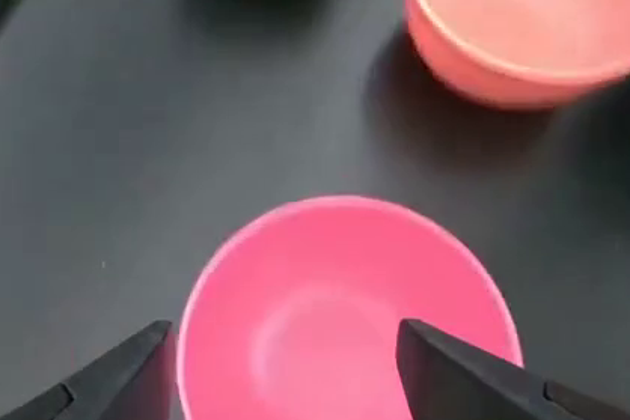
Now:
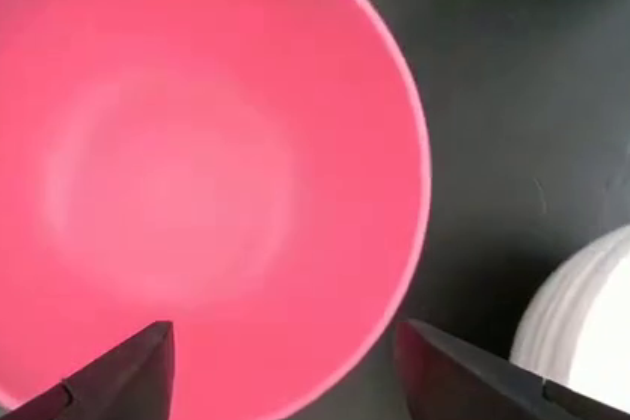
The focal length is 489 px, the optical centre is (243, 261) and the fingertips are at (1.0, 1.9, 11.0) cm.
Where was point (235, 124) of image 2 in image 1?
[381, 325]
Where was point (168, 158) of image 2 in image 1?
[333, 343]
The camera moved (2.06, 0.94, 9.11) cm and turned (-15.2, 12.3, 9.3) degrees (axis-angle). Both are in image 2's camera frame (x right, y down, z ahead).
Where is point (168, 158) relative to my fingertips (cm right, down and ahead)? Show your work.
In image 1: (333, 343)
Lens distortion: small
Corrected for the turn = (333, 343) rotated by (15.2, -12.3, -9.3) degrees = (228, 205)
Shift in x = 228 − 168 = 60 px
Pixels from centre = 228 − 243 = -15 px
Depth = (focal length × move right − pixels from centre × move ahead) / shift = (489 × 2.06 − (-15) × 9.11) / 60 = (1007.34 − (-136.65)) / 60 = 1143.99 / 60 = 19.1 cm
Right of the camera = (x − centre x) × depth / focal length = (168 − 243) × 19.1 / 489 = -2.9 cm
Down from the camera = (y − centre y) × depth / focal length = (158 − 261) × 19.1 / 489 = -4.0 cm
Offset = (right, down, depth) − fingertips = (-2.9, -4.0, 19.1) − (1.0, 1.9, 11.0) = (-3.9, -5.9, 8.1) cm
Is that point where the fingertips would close? no
